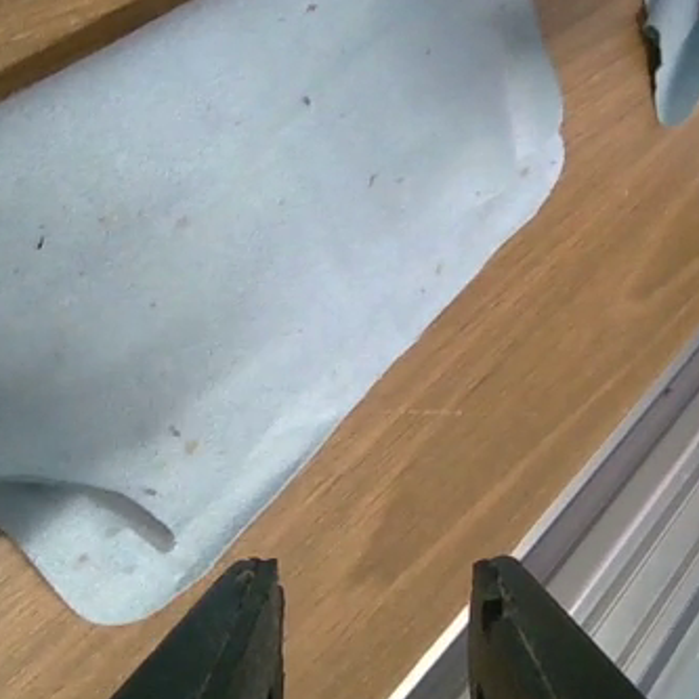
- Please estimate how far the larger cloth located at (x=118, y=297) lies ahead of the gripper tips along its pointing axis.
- 1.3 inches
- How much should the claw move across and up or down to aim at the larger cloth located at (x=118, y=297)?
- left 1.4 inches, up 1.0 inches
